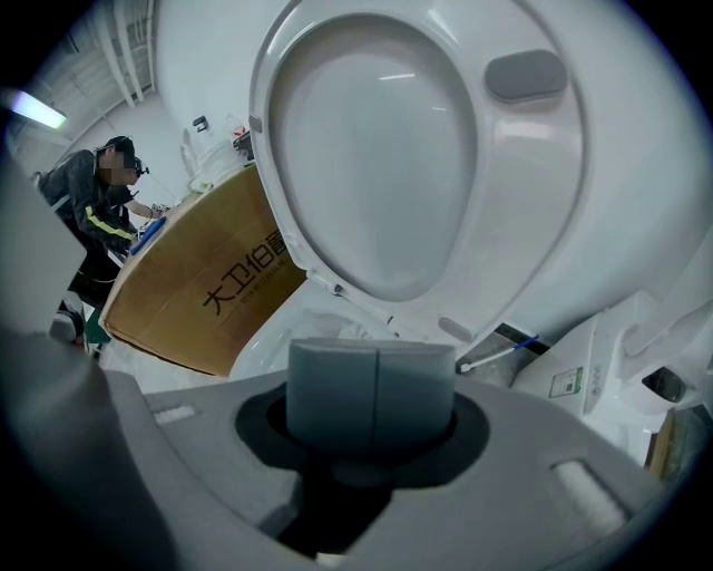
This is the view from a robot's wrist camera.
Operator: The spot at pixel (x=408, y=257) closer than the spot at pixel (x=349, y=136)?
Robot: nope
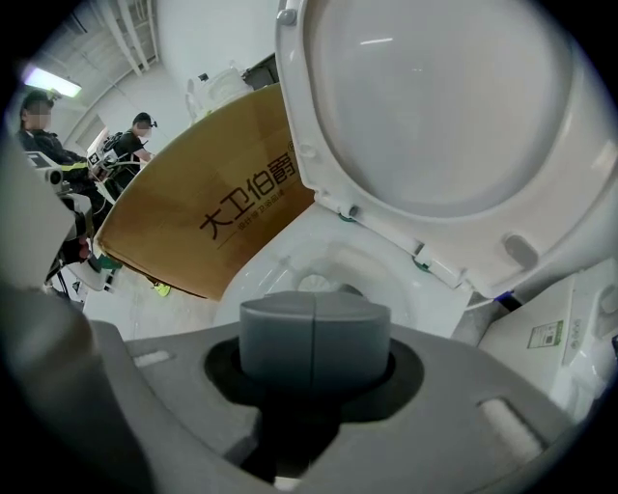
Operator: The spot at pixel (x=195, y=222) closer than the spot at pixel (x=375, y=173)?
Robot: nope
